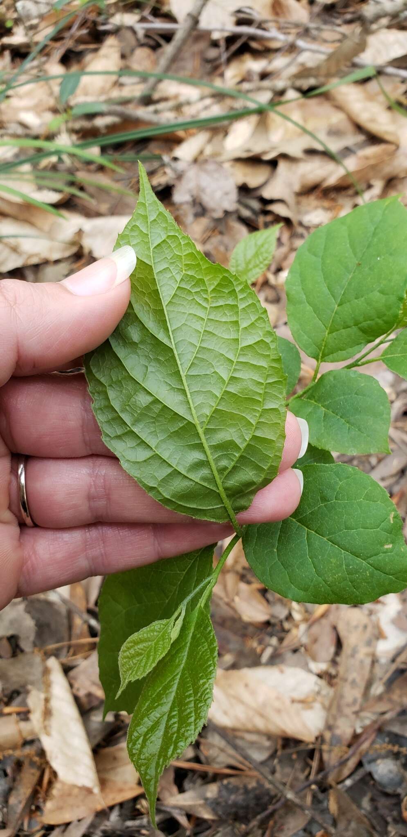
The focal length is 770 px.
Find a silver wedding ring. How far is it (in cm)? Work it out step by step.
Location: (23, 491)
Edges: (19, 456), (27, 525)
Apparent size = sqrt((27 - 19)^2 + (525 - 456)^2) = 69 px
Actual size: about 2.2 cm
Distance from the camera = focal length * actual size / apparent size = 770 * 2.2 / 69 = 24.6 cm
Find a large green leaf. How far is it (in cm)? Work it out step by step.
Location: (188, 376)
Edges: (140, 167), (216, 519)
Apparent size = sqrt((216 - 140)^2 + (519 - 167)^2) = 360 px
Actual size: about 8.8 cm
Distance from the camera = focal length * actual size / apparent size = 770 * 8.8 / 360 = 18.8 cm
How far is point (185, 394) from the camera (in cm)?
18.9
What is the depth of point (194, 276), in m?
0.18
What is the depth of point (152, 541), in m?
0.24
